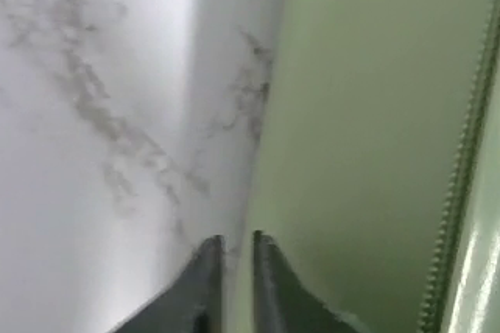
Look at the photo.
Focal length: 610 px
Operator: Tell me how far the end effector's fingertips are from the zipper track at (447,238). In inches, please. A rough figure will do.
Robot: 2 in
